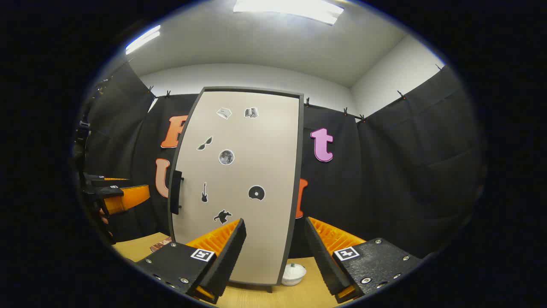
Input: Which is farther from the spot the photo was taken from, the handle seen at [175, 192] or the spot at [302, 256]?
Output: the spot at [302, 256]
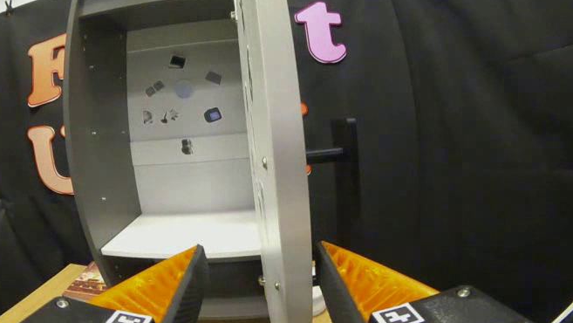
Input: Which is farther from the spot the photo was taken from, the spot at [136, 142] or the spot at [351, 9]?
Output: the spot at [351, 9]
